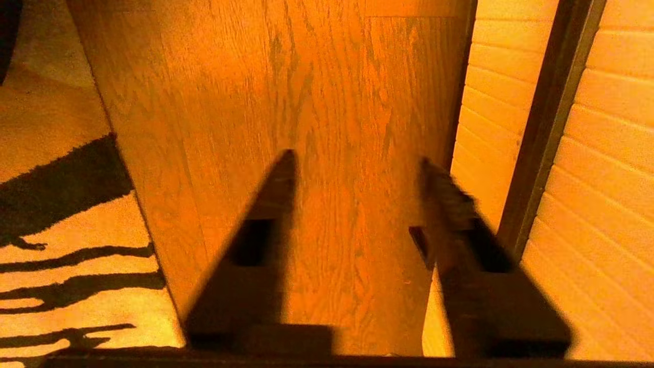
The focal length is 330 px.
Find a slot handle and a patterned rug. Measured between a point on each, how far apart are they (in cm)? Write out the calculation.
Slot handle: at (546, 117), depth ≈ 22.2 cm
Patterned rug: at (62, 204), depth ≈ 47.1 cm
Gap in the image plane ≈ 54.1 cm
Depth gap = 47.1 − 22.2 = 24.9 cm
Straight-line distance = √(gap in the image plane² + depth gap²) = √(54.1² + 24.9²) = 59.6 cm
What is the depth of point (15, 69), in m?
0.39
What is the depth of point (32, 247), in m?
0.49
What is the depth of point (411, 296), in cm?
63.3
